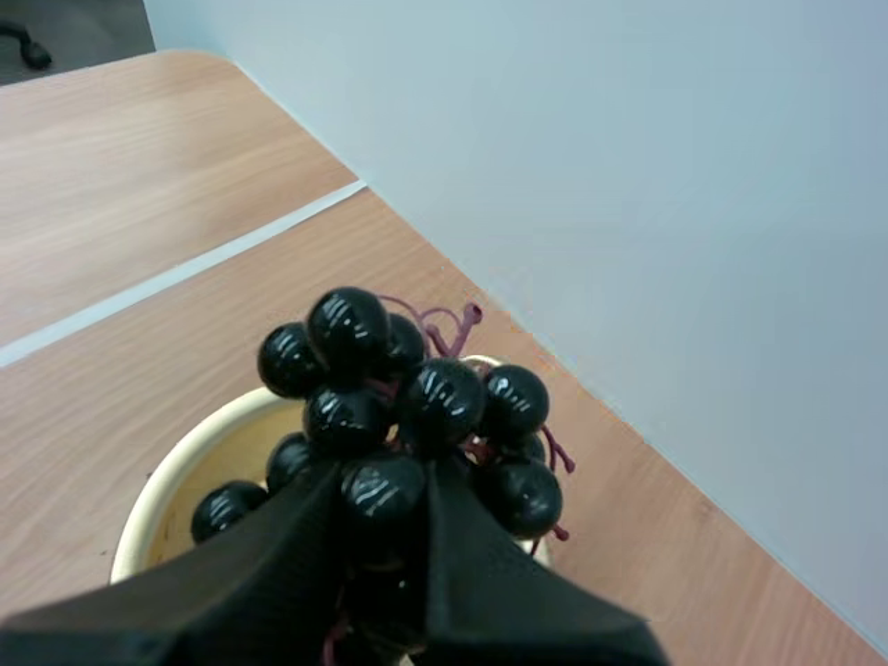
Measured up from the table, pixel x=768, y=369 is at 10.7 cm.
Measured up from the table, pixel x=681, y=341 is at 8.4 cm.
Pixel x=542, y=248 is 7.1 cm above the table.
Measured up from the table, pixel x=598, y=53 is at 18.4 cm.
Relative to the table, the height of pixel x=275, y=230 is 0.0 cm.
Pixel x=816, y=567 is 2.0 cm above the table.
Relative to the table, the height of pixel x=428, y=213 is 2.3 cm.
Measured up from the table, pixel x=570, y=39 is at 18.2 cm.
